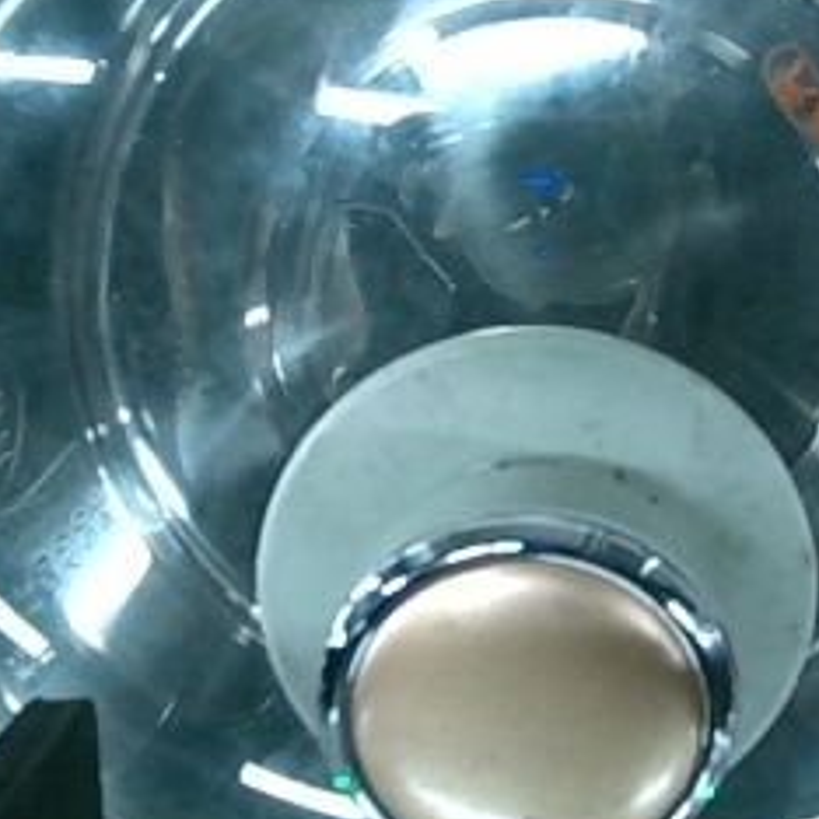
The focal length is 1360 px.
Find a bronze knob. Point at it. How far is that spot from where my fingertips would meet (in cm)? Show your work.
Where the fingertips would meet: pixel (499, 727), depth: about 16.4 cm
Bronze knob: pixel (523, 715), depth: about 14.3 cm
Ahead = object depth - fingertip depth = 14.3 - 16.4 = -2.1 cm
Right of the fingertips: about 0.4 cm
Down from the fingertips: about -0.9 cm
Straight-line distance = sqrt(ahead^2 + right^2 + down^2) = sqrt((-2.1)^2 + 0.4^2 + (-0.9)^2) = 2.3 cm
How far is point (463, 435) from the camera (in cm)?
15.8
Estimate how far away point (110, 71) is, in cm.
21.7
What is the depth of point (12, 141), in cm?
21.1
